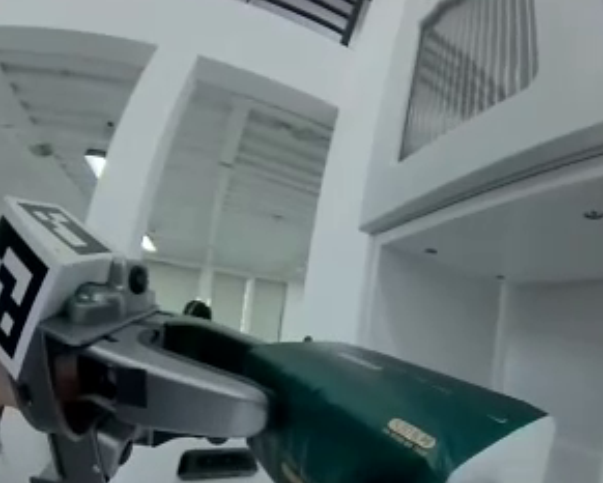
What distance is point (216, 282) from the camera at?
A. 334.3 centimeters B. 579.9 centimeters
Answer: B
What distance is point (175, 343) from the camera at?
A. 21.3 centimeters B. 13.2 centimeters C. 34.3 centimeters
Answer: A
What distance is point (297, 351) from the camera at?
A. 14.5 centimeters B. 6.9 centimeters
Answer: A
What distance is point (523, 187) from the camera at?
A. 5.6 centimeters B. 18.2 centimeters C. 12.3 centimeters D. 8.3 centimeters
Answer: B
